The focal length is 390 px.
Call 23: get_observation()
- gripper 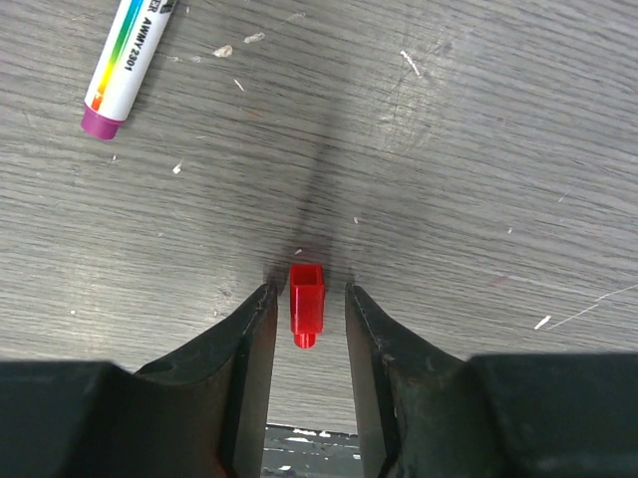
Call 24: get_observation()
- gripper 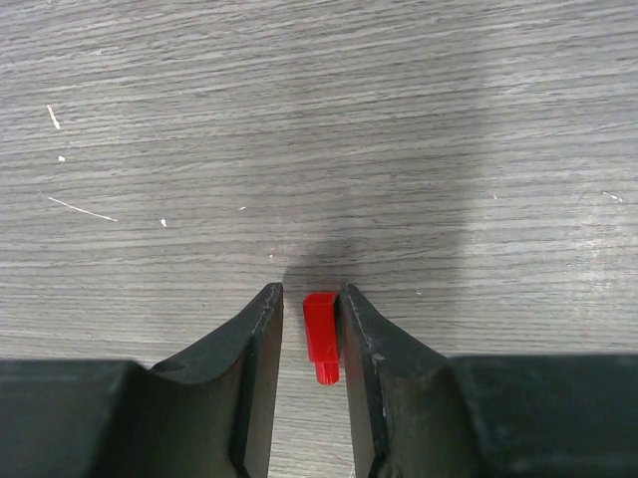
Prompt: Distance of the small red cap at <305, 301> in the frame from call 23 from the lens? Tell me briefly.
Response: The small red cap at <305, 301> in the frame from call 23 sits about 0.139 metres away.

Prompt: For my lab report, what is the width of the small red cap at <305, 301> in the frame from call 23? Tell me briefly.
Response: It's about 0.012 metres across.

